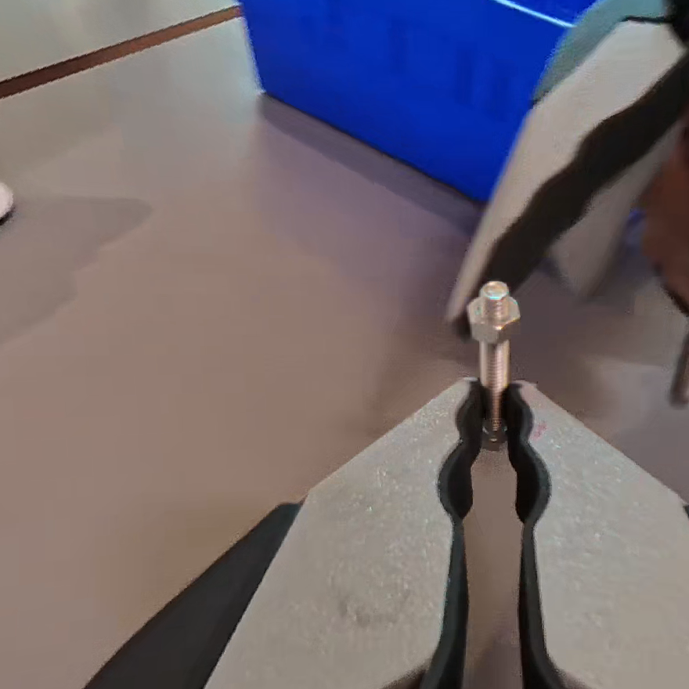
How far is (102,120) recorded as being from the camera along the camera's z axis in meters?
0.442

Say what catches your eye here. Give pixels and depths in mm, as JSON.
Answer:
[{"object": "blue bin", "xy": [420, 19], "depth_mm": 340}, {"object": "grey worktop", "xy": [152, 385], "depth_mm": 265}, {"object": "bolt", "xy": [491, 361], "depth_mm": 125}]

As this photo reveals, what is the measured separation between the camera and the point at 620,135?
15.8cm

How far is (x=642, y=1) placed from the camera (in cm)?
17.8

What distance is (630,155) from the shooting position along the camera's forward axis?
6.41 inches

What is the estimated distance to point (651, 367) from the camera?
0.261 metres

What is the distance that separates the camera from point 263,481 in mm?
225

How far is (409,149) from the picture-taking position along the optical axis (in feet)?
1.300
